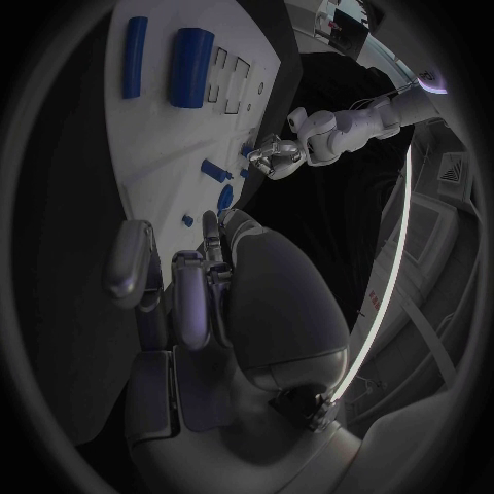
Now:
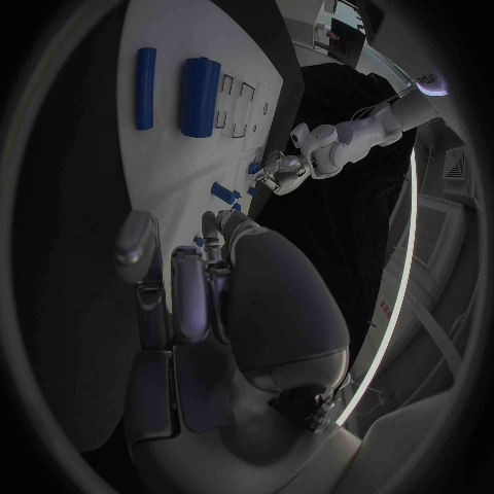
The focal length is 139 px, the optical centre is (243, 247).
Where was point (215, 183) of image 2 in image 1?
[205, 160]
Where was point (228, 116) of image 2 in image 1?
[221, 91]
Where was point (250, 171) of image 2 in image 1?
[243, 153]
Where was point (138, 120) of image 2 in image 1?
[125, 89]
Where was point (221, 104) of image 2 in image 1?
[214, 77]
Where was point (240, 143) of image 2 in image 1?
[233, 121]
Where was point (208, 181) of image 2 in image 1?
[198, 158]
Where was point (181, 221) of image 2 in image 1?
[169, 198]
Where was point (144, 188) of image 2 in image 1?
[130, 162]
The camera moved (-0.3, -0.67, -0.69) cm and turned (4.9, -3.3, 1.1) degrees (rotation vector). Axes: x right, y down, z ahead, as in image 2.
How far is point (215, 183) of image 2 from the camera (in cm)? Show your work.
Match in image 1: (205, 160)
Lens distortion: too large to triangulate
Estimated depth ≈ 19.9 cm
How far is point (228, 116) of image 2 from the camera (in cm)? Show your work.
Match in image 1: (221, 91)
Lens distortion: too large to triangulate
Estimated depth ≈ 15.3 cm
